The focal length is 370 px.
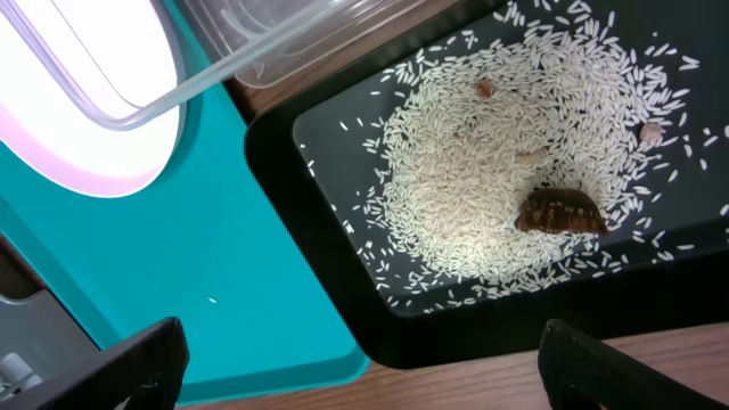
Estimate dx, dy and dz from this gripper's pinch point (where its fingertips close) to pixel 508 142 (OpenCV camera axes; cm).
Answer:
(8.1, -6.8, 10.7)

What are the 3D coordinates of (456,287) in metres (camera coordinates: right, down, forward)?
(0.065, 0.058, 0.254)

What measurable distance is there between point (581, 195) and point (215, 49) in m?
0.227

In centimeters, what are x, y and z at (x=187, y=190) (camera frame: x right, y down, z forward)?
(-13.3, -1.0, 28.1)

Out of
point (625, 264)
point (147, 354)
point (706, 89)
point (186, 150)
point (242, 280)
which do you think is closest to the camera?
point (147, 354)

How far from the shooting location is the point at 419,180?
0.740 feet

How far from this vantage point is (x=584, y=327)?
0.716 feet

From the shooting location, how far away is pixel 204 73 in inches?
9.02

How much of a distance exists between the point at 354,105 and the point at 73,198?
0.274 metres

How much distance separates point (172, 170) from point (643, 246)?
1.029 feet

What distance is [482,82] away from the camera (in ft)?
0.635

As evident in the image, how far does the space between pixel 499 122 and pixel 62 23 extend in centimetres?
28.7

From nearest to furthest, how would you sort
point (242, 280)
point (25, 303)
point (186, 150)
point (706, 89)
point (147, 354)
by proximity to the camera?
1. point (147, 354)
2. point (706, 89)
3. point (186, 150)
4. point (242, 280)
5. point (25, 303)

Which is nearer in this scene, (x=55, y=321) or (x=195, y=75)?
(x=195, y=75)

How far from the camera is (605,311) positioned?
8.55 inches

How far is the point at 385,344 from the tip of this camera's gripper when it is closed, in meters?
0.180

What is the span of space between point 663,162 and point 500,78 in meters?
0.094

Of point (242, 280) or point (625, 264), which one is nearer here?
point (625, 264)

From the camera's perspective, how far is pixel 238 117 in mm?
240

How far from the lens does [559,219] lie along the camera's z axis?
0.192m

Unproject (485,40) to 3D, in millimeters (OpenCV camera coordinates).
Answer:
(63, -82, 185)

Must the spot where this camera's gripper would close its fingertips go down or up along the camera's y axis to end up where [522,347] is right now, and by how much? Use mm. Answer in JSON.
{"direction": "down", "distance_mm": 57}

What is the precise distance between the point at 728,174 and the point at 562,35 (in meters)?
0.110

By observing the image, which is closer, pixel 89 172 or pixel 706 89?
pixel 706 89

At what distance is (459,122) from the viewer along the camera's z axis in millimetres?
205

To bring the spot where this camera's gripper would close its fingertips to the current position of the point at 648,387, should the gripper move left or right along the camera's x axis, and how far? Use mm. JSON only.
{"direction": "right", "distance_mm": 48}

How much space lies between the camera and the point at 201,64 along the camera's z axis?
22.9 cm
